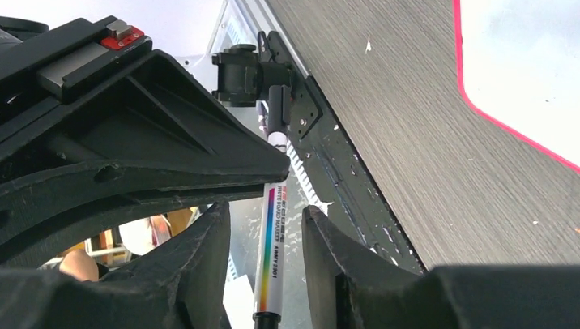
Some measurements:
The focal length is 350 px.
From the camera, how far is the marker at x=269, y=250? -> 13.9 cm
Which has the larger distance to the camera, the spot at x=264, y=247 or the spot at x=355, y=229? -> the spot at x=355, y=229
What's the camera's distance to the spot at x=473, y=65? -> 28.7 cm
